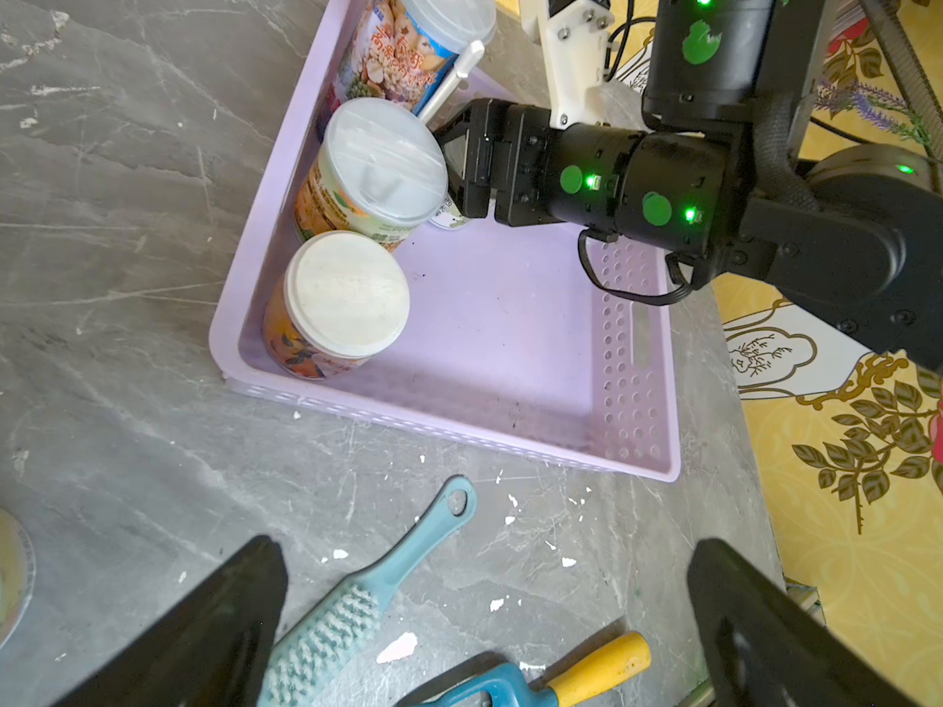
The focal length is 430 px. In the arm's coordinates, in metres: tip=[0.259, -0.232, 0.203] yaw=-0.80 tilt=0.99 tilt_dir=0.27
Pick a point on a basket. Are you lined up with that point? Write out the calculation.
Basket: at (494, 352)
Spot straight below the gripper: (277, 520)
Error right in the image: about 0.157 m
Error up in the image: about 0.118 m
Image right, in the arm's axes = (cos(yaw), sin(yaw)) = (cos(-0.80), sin(-0.80)) = (0.697, -0.717)
Image up, in the arm's axes = (-sin(yaw), cos(yaw)) = (0.717, 0.697)
Move = error right * image right + error up * image up = 0.157 * (0.697, -0.717) + 0.118 * (0.717, 0.697) = (0.194, -0.030) m
New position = tip + move = (0.259, -0.232) + (0.194, -0.030) = (0.453, -0.262) m
Distance to move = sqrt(0.194^2 + (-0.030)^2) = 0.196 m
Lined up (within 0.02 m)? 0.196 >= 0.02, so no
